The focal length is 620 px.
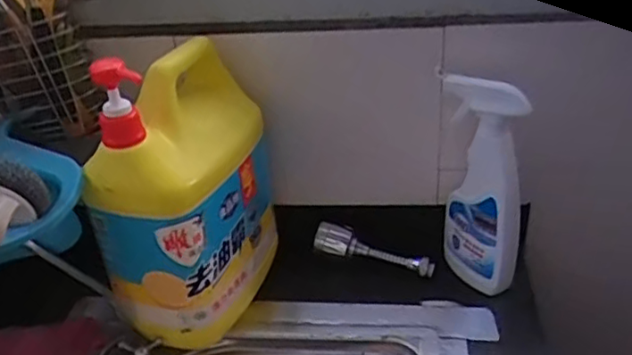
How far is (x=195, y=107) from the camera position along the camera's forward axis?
59.5 cm

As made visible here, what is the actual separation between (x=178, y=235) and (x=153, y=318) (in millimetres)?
125

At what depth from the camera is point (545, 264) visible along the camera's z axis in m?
0.811

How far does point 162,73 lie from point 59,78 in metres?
0.153

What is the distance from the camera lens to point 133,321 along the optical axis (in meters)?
0.665

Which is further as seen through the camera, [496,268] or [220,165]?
[496,268]

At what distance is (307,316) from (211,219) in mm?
193

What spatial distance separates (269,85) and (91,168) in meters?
0.277

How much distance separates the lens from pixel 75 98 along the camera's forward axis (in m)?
0.675

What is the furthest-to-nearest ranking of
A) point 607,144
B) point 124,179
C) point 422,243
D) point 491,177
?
1. point 422,243
2. point 491,177
3. point 607,144
4. point 124,179

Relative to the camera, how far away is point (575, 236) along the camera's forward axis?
2.531 feet

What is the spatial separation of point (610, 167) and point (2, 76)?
66.8cm

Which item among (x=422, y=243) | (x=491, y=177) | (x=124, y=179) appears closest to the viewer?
(x=124, y=179)

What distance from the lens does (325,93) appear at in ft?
2.317

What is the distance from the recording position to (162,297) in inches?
24.84

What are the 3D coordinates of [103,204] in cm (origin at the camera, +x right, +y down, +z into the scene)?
(-19.9, 2.5, 58.4)

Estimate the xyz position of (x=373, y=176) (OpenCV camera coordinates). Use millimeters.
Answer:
(77, -2, 828)

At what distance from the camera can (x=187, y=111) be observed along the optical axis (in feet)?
1.939

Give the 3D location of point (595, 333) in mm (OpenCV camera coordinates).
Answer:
(407, 226, 896)

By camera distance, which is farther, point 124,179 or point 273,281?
point 273,281

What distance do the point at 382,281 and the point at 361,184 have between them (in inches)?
6.07

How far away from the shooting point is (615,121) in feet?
1.855

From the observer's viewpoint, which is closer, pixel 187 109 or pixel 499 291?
pixel 187 109
